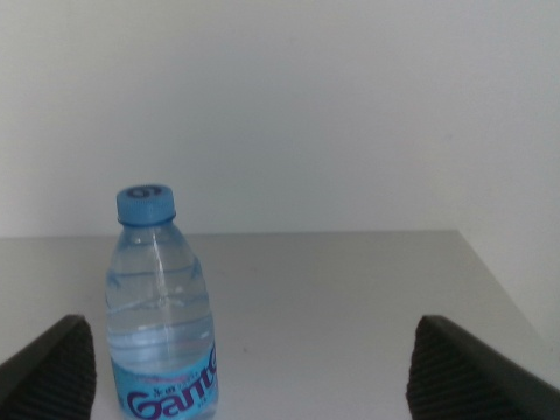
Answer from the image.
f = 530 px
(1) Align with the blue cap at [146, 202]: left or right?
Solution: The answer is left.
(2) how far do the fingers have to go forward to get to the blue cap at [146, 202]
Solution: 18.3 centimeters more.
